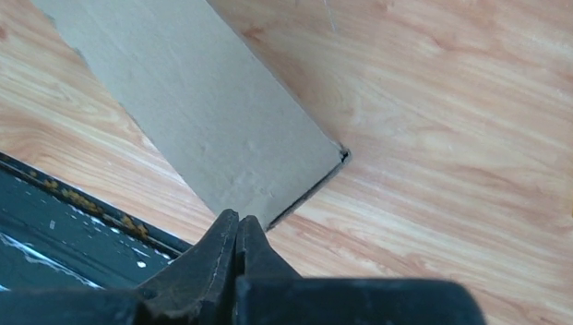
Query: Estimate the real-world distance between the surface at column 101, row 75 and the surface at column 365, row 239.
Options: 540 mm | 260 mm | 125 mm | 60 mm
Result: 260 mm
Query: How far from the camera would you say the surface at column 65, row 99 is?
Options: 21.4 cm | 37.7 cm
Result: 37.7 cm
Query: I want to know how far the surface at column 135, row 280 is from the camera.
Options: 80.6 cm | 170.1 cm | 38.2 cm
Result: 38.2 cm
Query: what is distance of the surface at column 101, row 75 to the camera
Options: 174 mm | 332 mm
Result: 174 mm
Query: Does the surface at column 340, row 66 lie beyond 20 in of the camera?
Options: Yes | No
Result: No
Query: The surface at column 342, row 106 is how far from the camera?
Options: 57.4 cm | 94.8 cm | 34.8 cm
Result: 34.8 cm
